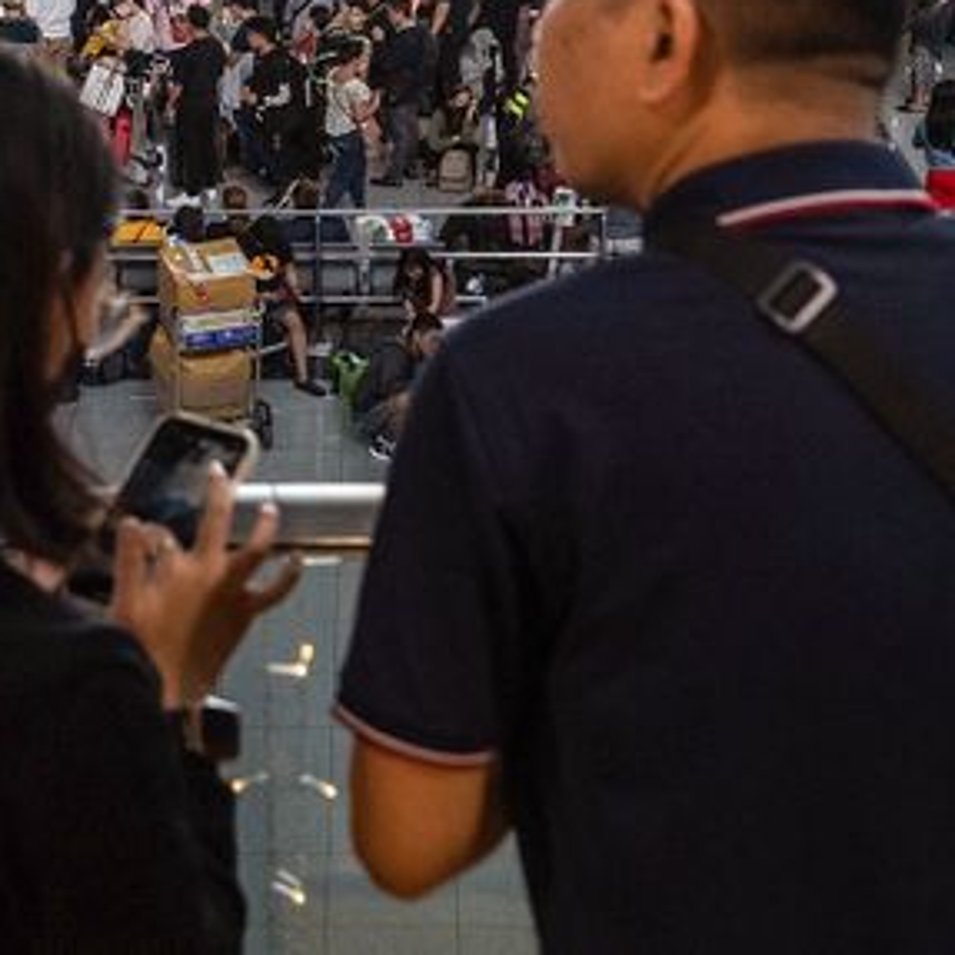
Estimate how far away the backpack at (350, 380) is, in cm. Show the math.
Edges: (349, 348), (349, 407)
True size ≈ 30.0 cm
Size in the image = 407 − 348 = 59 px
Focal length ≈ 2130 px
Distance = focal length × true size ÷ size in the image = 2130 × 30.0 ÷ 59 = 1083.1 cm
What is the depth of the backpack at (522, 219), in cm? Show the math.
Edges: (523, 179), (532, 251)
True size ≈ 39.9 cm
Size in the image = √((532 − 523)² + (251 − 179)²) = 73 px
Distance = focal length × true size ÷ size in the image = 2130 × 39.9 ÷ 73 = 1164.2 cm
